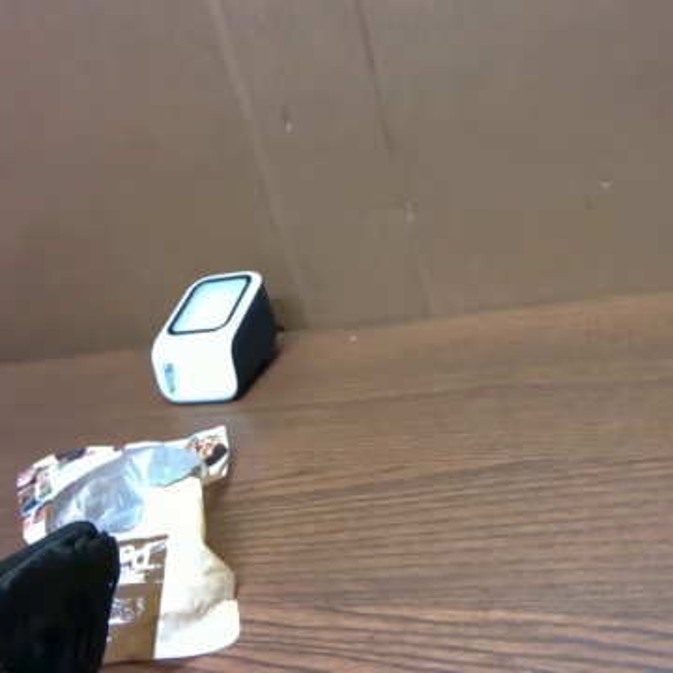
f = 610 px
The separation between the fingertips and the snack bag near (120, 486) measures 37 centimetres.
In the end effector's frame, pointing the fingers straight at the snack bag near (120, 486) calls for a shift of 20 centimetres to the left and 18 centimetres down.
